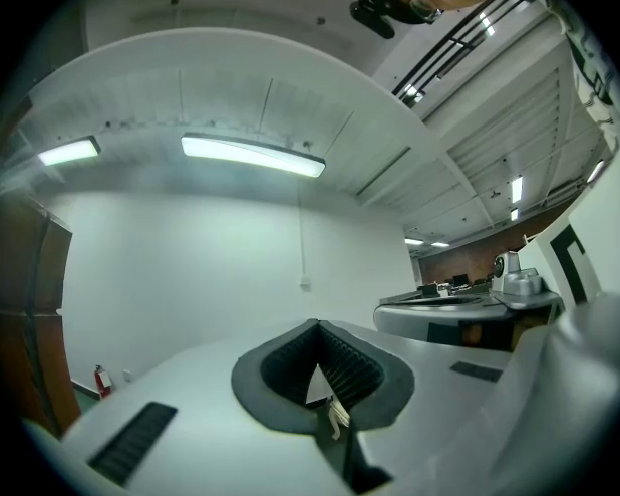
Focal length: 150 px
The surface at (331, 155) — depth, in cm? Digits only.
145.7
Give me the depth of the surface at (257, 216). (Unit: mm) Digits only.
1467
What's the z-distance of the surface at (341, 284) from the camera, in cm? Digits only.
160.4
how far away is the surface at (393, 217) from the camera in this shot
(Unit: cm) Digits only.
242.7
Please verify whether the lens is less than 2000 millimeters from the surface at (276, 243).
Yes.
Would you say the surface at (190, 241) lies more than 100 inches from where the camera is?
No.
